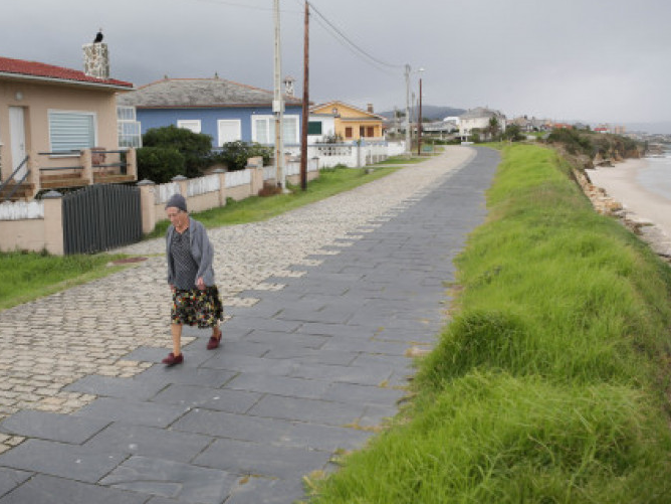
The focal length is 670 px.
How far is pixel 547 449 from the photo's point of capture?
11.8 feet

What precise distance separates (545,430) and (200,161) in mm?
22540

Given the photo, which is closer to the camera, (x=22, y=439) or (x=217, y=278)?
(x=22, y=439)

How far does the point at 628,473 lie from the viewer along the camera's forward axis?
350 centimetres

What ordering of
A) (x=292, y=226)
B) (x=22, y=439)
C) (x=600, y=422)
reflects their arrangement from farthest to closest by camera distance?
(x=292, y=226) > (x=22, y=439) > (x=600, y=422)

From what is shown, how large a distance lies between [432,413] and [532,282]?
135 inches

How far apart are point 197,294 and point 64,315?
107 inches

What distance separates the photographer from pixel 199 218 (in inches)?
649

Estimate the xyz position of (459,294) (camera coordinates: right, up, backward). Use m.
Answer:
(1.58, -0.54, -8.67)

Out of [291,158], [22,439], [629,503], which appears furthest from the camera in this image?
[291,158]

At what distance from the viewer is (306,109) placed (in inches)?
970

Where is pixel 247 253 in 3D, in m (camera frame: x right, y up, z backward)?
(-1.58, -0.02, -12.01)

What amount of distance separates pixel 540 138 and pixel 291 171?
176 feet

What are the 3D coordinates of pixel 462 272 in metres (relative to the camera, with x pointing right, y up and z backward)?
(1.86, -0.29, -9.95)

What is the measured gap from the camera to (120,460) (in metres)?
4.34

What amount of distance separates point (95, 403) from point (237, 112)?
32.5 m

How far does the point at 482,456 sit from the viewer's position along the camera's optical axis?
12.0ft

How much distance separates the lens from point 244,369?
236 inches

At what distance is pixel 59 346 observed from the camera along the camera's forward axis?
6791 millimetres

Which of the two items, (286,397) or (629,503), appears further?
(286,397)

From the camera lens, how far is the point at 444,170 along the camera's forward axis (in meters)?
36.0

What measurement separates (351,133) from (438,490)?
56.6m

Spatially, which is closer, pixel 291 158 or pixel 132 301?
pixel 132 301
